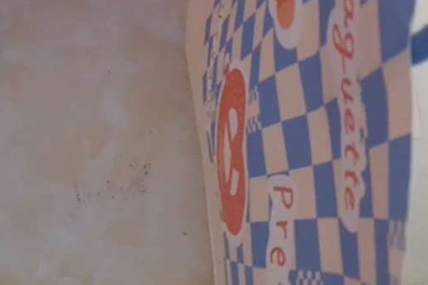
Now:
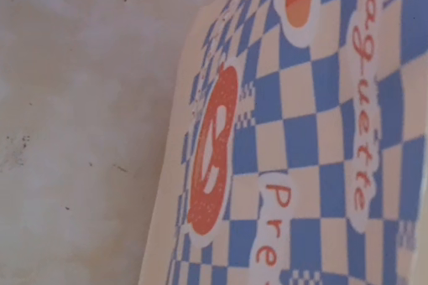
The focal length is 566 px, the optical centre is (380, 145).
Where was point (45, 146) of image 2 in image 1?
[164, 173]
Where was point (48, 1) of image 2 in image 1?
[164, 30]
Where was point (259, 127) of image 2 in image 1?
moved
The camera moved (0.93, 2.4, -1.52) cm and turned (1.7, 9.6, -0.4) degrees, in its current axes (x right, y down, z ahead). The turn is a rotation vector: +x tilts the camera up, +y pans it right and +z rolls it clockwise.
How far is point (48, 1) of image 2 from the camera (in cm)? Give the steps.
In image 1: (164, 30)
Lens distortion: small, but non-square pixels can throw off triangulation
Estimated depth: about 34.6 cm
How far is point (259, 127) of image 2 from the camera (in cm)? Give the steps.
In image 1: it moved, so can't triangulate
Estimated depth: about 14.8 cm
